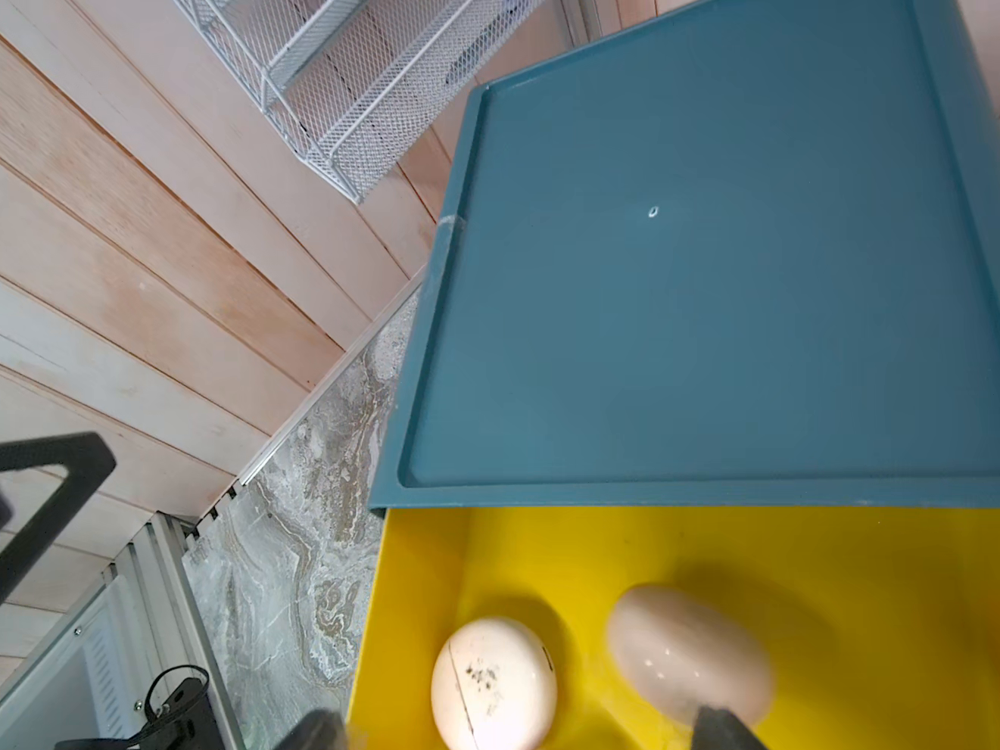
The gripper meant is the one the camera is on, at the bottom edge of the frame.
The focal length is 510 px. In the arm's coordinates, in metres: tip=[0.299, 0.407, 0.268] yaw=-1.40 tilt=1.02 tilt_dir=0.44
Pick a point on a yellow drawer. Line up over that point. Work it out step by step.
Yellow drawer: at (953, 719)
Spot straight below the gripper: (638, 741)
Gap right in the picture: about 0.091 m
Gap up in the picture: about 0.006 m
Picture right, in the arm's axes = (cos(yaw), sin(yaw)) = (cos(-1.40), sin(-1.40)) = (0.170, -0.985)
Picture up, in the arm's axes = (-sin(yaw), cos(yaw)) = (0.985, 0.170)
Move = gap right * picture right + gap up * picture up = 0.091 * (0.170, -0.985) + 0.006 * (0.985, 0.170) = (0.021, -0.089) m
Target = tip + move = (0.299, 0.407) + (0.021, -0.089) = (0.320, 0.318) m
Distance to move = sqrt(0.021^2 + (-0.089)^2) = 0.091 m
Lined up before the move (within 0.02 m)? 0.091 >= 0.02, so no
